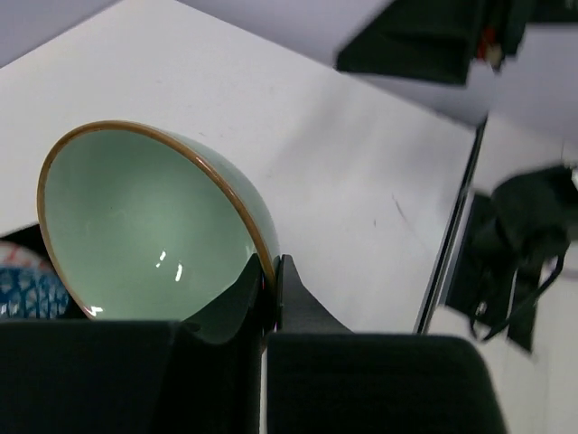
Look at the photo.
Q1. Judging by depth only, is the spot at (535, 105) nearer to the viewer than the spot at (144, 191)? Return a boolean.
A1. false

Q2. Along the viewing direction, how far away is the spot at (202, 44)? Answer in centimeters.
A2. 62.7

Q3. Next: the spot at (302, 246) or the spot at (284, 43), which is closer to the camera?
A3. spot at (302, 246)

